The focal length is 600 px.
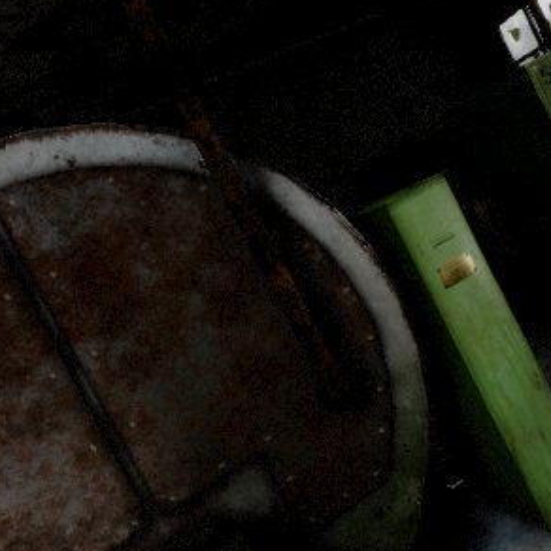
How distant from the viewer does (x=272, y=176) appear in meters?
3.65

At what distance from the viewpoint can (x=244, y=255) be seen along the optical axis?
11.7 feet

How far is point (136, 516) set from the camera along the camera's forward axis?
11.3ft

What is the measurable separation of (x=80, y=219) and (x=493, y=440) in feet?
9.80

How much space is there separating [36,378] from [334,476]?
1723 mm

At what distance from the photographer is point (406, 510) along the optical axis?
3.73 metres

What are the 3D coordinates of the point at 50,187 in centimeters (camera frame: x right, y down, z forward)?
(-118, -49, 340)

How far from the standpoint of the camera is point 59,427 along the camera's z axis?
3.38m

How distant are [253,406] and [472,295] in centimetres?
158

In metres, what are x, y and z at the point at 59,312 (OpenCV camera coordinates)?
(-1.11, 0.18, 3.39)

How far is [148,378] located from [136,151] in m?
1.26

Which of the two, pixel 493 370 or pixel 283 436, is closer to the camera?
pixel 283 436

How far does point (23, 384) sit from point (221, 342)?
3.32ft

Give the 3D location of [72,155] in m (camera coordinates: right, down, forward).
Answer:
(-1.09, -0.67, 3.46)

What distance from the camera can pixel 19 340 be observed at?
132 inches

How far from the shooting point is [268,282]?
10.6ft

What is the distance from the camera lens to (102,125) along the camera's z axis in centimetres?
351

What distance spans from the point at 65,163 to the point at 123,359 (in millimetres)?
1119

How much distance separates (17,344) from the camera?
11.0ft
